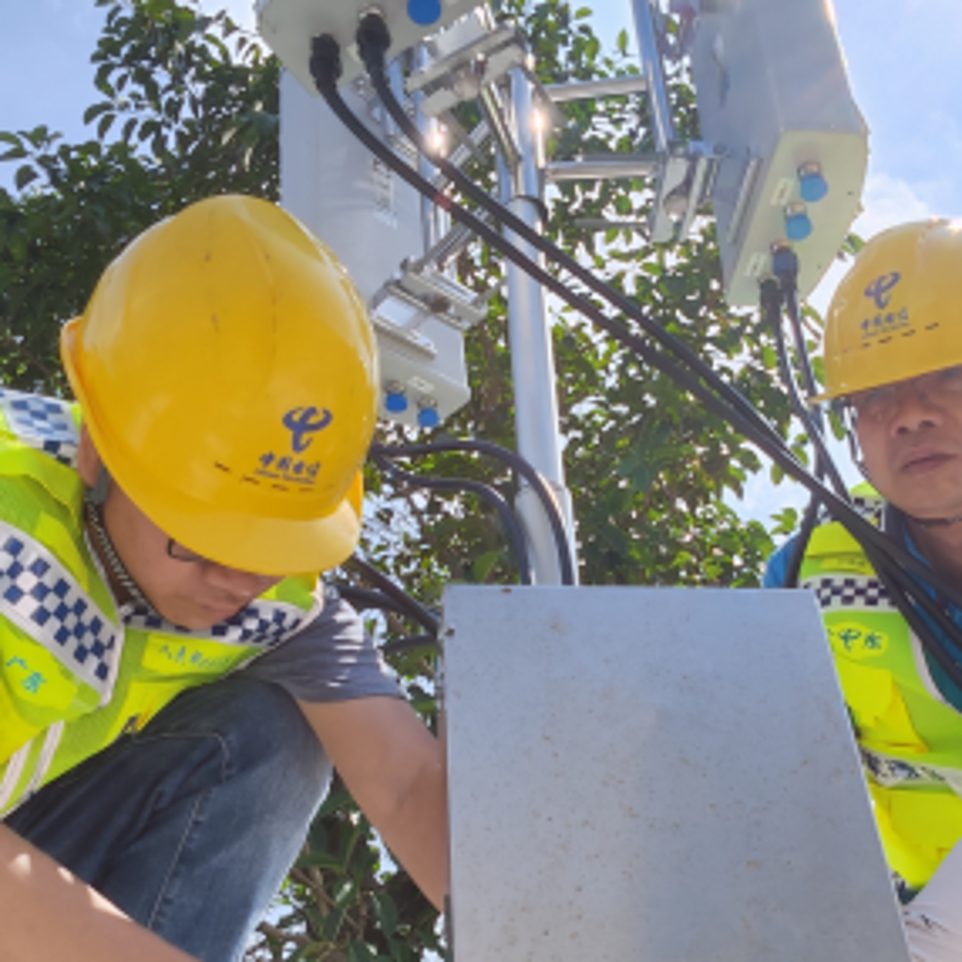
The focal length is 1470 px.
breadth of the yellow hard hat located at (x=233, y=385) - 22.9 cm
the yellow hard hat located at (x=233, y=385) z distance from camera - 110.2 cm
